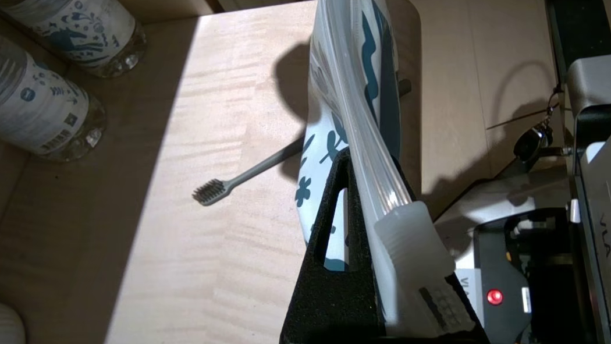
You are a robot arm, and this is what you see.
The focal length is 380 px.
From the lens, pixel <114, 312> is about 0.285 meters away.
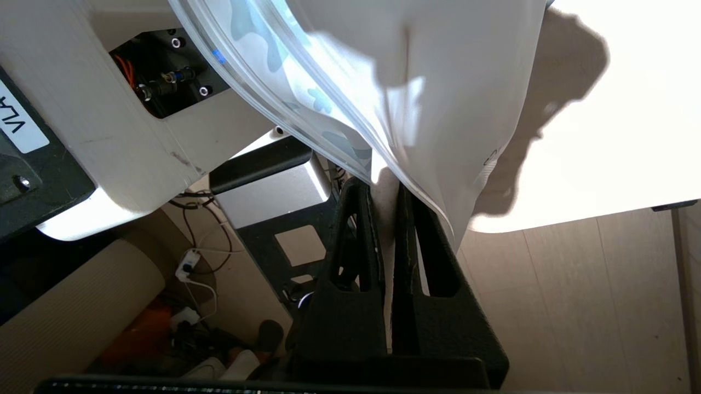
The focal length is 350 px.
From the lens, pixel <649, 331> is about 1.214 meters away.
